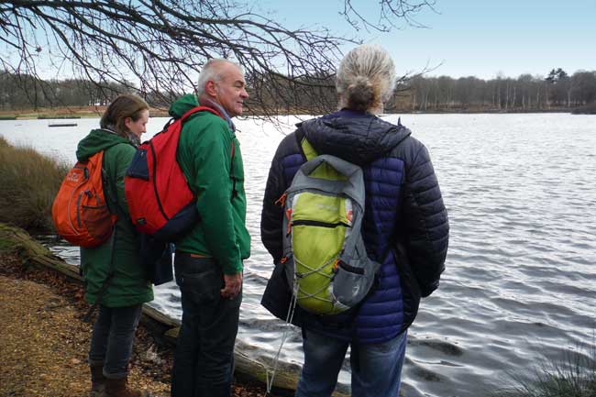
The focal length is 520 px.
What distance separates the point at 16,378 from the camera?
11.6ft

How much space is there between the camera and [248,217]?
1307 cm

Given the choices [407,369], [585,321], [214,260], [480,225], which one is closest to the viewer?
[214,260]

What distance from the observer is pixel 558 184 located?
55.3 feet

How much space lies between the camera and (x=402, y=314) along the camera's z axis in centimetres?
217

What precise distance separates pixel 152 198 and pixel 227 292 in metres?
0.58

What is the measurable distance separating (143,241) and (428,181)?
160 cm

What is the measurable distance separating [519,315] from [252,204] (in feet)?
28.6

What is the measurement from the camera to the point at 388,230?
2.13m

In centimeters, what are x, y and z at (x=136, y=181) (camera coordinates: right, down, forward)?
(-79, -8, 254)

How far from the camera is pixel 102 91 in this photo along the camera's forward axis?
5.66 m

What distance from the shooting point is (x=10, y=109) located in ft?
26.7

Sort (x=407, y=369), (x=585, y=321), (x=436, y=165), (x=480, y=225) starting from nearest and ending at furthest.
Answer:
(x=407, y=369) → (x=585, y=321) → (x=480, y=225) → (x=436, y=165)

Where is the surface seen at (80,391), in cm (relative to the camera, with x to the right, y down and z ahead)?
(-142, 126, 340)

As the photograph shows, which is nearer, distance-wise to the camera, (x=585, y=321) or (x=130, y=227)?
(x=130, y=227)

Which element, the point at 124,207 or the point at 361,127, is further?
the point at 124,207

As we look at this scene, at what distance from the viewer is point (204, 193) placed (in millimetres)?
2404

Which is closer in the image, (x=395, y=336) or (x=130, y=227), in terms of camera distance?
(x=395, y=336)

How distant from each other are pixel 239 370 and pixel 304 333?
1768 millimetres

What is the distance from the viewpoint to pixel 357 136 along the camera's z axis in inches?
79.9

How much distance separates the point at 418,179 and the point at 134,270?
69.8 inches

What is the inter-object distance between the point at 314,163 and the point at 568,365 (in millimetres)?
3688

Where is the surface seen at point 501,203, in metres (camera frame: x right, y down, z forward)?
(5.43, 0.12, 13.93)
